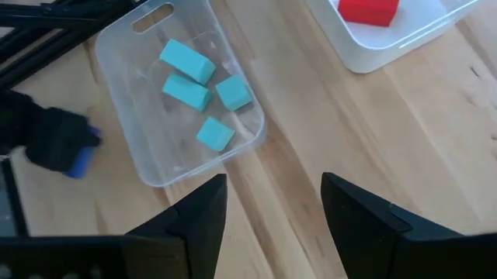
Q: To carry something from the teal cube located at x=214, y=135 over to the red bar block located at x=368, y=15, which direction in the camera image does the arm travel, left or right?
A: Right
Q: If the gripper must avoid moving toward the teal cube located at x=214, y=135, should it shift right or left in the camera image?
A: Right
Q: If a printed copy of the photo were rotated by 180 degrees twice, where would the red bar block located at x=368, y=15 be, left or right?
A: Right
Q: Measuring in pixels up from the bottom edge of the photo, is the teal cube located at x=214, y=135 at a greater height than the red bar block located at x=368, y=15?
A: No
